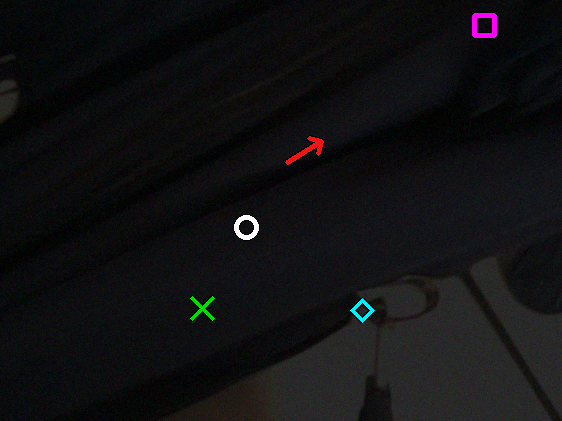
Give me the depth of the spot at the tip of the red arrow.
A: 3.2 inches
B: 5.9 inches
A
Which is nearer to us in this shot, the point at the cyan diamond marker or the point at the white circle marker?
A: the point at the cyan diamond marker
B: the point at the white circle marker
B
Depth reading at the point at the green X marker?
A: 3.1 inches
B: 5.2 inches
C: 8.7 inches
A
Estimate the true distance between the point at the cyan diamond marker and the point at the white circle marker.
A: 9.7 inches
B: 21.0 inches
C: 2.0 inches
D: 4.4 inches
C
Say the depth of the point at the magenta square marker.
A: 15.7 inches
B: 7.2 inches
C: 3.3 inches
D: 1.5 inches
C
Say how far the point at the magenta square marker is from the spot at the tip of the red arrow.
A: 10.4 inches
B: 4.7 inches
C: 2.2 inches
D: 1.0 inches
D
